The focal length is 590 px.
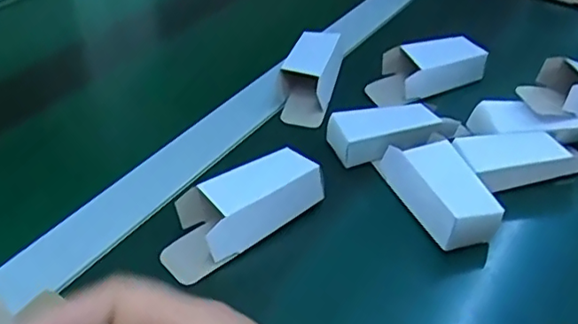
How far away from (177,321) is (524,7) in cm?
81.5

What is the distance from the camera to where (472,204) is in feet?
1.44

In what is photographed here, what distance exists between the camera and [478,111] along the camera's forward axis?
544mm

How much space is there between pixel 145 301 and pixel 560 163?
40.6 centimetres

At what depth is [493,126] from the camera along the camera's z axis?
0.53 m

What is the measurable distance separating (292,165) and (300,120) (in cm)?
11.5

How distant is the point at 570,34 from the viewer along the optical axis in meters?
0.85

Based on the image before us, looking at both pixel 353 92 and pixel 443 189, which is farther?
pixel 353 92

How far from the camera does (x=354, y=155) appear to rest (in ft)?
1.69

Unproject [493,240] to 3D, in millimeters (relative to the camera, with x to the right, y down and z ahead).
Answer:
(157, 60, 457)

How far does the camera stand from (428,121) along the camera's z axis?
519 mm

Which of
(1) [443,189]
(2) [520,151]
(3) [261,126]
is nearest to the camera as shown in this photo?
(1) [443,189]

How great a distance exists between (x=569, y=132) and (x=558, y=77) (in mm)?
52

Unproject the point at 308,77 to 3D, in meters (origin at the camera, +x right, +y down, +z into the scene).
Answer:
(0.019, -0.085, 0.595)

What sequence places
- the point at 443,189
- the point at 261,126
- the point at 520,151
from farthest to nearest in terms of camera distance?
the point at 261,126, the point at 520,151, the point at 443,189

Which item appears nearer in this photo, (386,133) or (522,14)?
(386,133)

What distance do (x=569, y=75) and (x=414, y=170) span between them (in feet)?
0.62

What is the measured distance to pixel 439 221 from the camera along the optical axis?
0.45 m

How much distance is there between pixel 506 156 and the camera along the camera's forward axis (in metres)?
0.49

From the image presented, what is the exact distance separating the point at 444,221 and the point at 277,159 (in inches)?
5.57

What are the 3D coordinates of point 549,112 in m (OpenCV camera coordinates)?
(0.234, -0.044, 0.533)

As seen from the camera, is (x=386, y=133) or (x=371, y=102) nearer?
(x=386, y=133)

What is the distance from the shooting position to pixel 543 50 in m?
0.92
